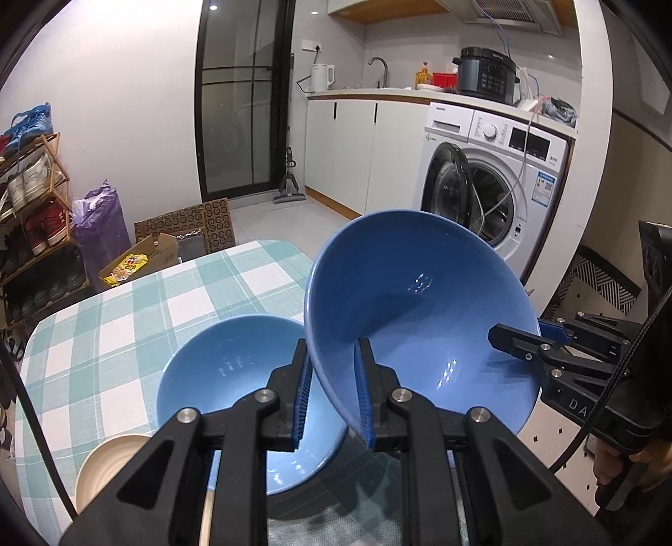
For this image, determine the depth of pixel <497, 262>. No need to be exact.
roughly 17 cm

Let me know the depth of pixel <427, 211>. No need to be exact.
roughly 104 cm

Which one is deeper in the image, pixel <145, 342> or pixel <184, 198>?
pixel <184, 198>

Report the depth value at pixel <357, 421>. No need to be exact.
roughly 10 cm

Who's farther from the camera here, pixel <472, 282> or pixel <264, 69>?
pixel <264, 69>

